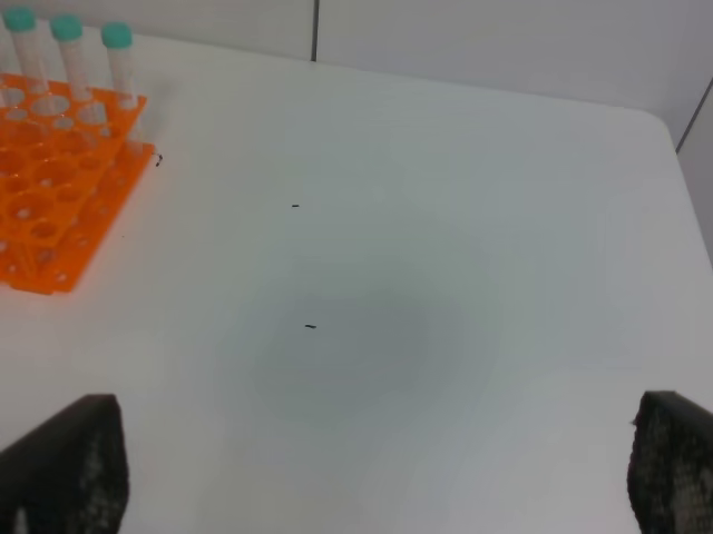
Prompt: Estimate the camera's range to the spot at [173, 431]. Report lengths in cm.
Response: The depth is 41 cm.

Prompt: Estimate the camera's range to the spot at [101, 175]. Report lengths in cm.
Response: The depth is 48 cm.

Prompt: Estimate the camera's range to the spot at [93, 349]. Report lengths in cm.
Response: The depth is 45 cm.

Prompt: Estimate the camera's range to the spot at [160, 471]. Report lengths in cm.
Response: The depth is 40 cm.

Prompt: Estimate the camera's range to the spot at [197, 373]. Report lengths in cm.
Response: The depth is 44 cm.

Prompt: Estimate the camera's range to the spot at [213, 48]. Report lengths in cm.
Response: The depth is 71 cm.

